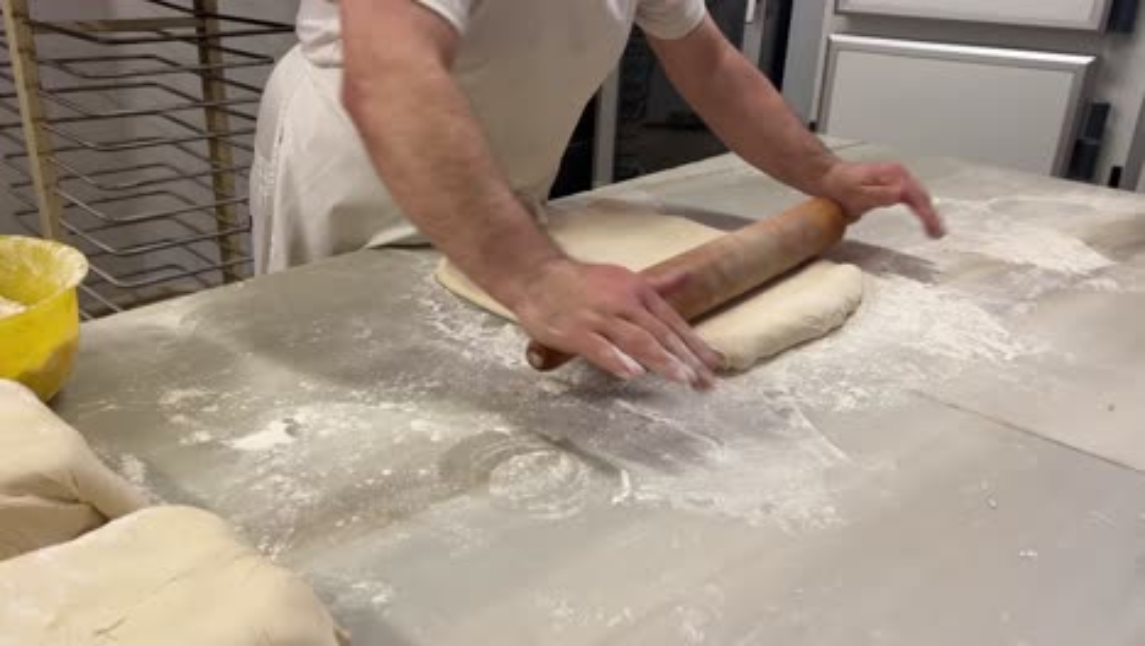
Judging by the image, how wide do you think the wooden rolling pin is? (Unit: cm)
5 centimetres
